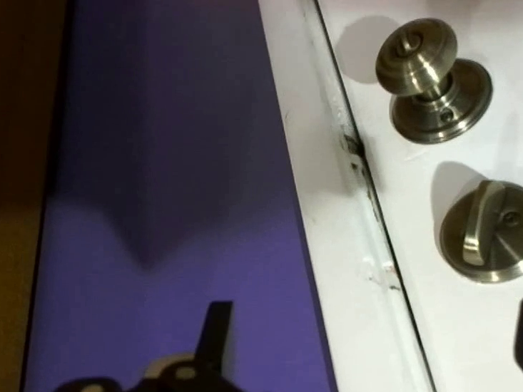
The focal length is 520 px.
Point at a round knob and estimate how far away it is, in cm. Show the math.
Pixel: (415, 59)
Edge pixels: (377, 57), (455, 57)
Size in pixels = 455 - 377 = 78 px
True size ≈ 4.7 cm
Depth = focal length * true size / size in pixels = 520 * 4.7 / 78 = 31.3 cm
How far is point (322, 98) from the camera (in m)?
0.41
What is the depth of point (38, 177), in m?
0.61
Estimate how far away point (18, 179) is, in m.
0.58
